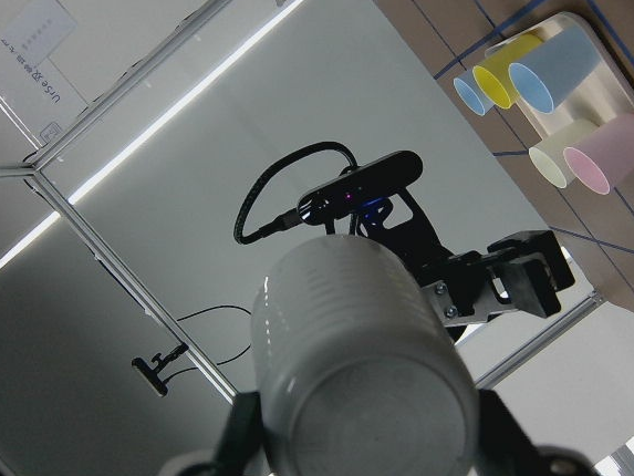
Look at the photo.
Measure the straight-line distance from the spot at pixel column 346, row 199 to the spot at pixel column 403, row 446.
[a] 47 cm [b] 21 cm
[b] 21 cm
I'd like the distance from the camera to the spot at pixel column 346, row 199.
[a] 17 cm [b] 33 cm [c] 24 cm [d] 12 cm
[b] 33 cm
At what distance from the camera does the spot at pixel column 315, row 206 appear?
[a] 59 cm [b] 33 cm [c] 188 cm [d] 106 cm
[b] 33 cm
